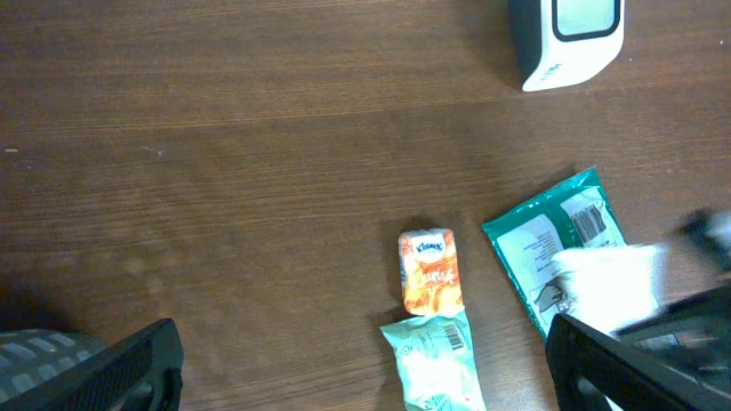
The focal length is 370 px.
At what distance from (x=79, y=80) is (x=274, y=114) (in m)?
0.184

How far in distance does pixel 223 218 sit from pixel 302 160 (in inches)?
3.69

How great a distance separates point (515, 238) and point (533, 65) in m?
0.174

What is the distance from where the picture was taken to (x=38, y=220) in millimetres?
330

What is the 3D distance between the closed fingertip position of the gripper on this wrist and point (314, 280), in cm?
27.0

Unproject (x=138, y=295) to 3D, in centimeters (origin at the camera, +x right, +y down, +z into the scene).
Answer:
(-20.8, 8.1, 33.5)

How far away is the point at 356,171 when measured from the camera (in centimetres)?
37.4

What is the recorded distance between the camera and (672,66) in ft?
1.441

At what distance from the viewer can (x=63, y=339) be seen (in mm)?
277

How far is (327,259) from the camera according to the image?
36.1cm

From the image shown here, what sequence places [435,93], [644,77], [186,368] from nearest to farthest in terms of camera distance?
1. [186,368]
2. [435,93]
3. [644,77]

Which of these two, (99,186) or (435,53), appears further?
(435,53)

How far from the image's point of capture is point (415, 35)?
39.8 cm

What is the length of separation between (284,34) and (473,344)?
1.210 feet

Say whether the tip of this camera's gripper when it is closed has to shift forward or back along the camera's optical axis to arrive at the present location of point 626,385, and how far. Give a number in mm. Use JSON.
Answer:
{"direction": "back", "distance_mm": 27}

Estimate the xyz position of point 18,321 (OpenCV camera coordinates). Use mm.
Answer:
(-302, 100, 320)

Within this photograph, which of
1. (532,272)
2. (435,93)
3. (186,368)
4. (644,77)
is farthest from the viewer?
(644,77)

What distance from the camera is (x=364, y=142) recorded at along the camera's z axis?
14.91 inches

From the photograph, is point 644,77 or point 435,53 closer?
point 435,53

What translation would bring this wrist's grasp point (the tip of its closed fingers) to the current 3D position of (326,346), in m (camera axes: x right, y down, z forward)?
(-0.038, 0.100, 0.258)

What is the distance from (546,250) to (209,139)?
0.352 m

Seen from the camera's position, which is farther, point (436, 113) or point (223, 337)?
point (436, 113)

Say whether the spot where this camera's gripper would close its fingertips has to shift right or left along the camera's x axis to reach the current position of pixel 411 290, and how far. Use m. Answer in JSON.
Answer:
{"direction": "right", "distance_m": 0.043}

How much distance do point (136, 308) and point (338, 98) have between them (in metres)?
0.275

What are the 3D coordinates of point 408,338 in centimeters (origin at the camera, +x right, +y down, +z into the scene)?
(3.8, 12.0, 33.6)

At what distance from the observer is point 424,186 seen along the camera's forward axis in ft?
1.254

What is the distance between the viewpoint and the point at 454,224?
1.254ft
